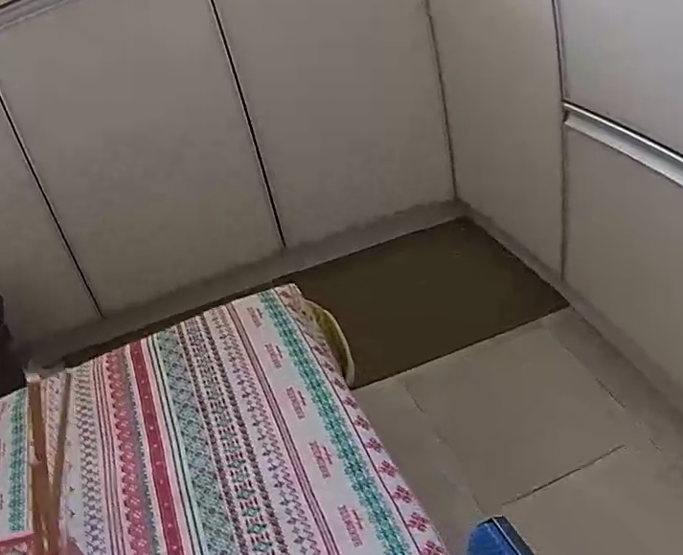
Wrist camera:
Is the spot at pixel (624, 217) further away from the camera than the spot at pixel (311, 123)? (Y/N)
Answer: N
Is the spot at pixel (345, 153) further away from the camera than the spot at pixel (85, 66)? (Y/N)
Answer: Y
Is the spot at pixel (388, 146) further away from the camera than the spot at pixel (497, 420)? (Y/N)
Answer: Y
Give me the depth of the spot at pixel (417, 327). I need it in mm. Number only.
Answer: 1084
